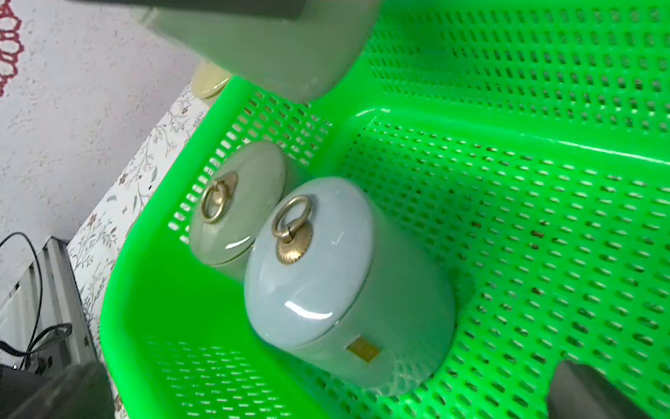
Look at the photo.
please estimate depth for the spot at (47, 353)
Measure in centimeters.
53.0 cm

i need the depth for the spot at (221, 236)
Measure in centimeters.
28.1 cm

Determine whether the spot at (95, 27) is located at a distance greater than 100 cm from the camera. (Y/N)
N

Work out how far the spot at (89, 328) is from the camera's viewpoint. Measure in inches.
20.8 in

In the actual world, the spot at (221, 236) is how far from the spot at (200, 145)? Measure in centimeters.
9.6 cm

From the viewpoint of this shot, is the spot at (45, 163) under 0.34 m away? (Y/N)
N

